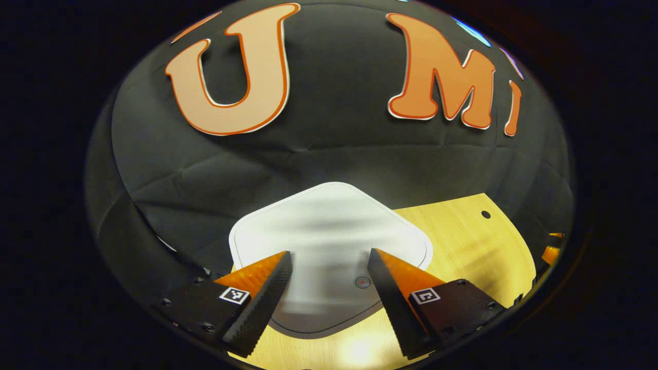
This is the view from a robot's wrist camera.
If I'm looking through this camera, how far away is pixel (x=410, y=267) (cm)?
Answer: Around 10.5cm.
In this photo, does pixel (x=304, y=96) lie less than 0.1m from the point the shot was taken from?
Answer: No.
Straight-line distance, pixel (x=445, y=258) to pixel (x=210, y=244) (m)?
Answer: Around 0.799m.
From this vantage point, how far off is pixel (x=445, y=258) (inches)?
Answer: Around 12.2in.
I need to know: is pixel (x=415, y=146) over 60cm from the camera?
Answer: No.
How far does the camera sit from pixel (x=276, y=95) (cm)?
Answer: Around 22.2cm.
